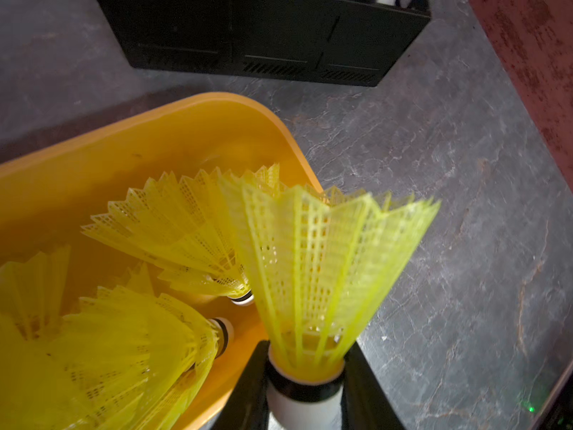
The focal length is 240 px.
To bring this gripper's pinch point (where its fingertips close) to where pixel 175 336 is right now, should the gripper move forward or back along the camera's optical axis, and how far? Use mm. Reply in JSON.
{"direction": "forward", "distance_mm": 47}

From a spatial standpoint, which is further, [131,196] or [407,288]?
[407,288]

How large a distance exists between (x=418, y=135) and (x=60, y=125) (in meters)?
0.351

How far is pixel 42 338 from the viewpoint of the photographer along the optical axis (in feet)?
0.450

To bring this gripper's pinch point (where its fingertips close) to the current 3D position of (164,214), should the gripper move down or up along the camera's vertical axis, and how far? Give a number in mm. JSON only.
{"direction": "up", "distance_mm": 50}

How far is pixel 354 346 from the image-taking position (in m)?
0.084

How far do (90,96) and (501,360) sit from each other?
0.485 metres

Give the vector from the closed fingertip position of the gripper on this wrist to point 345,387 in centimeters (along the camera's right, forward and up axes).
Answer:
(1.0, -2.3, 0.1)

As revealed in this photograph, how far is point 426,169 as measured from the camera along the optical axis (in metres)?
0.281

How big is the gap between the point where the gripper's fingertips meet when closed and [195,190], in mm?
114

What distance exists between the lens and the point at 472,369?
0.252m

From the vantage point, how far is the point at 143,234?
0.153m

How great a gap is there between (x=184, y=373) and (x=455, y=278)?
0.928ft

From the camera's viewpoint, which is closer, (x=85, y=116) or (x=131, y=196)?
(x=131, y=196)

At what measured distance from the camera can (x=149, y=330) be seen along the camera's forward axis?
0.467 ft

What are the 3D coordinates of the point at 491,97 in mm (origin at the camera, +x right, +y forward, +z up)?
(300, 327, 161)

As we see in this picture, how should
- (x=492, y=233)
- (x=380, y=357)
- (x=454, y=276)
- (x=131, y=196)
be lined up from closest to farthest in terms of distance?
(x=131, y=196) → (x=380, y=357) → (x=454, y=276) → (x=492, y=233)

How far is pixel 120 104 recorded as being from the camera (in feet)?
0.715

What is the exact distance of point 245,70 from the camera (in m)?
0.238

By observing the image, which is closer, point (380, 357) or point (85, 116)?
point (85, 116)

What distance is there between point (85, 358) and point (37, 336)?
38 mm

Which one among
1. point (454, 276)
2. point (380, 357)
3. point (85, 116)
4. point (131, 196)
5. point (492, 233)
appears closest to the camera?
point (131, 196)

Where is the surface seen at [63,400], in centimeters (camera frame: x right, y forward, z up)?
(-11.0, 13.0, -8.6)

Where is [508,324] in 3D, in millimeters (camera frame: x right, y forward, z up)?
(271, 272, -125)

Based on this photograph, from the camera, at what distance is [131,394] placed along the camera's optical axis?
139 mm

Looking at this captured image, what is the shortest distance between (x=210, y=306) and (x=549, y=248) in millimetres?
440

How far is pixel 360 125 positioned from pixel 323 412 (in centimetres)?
26.0
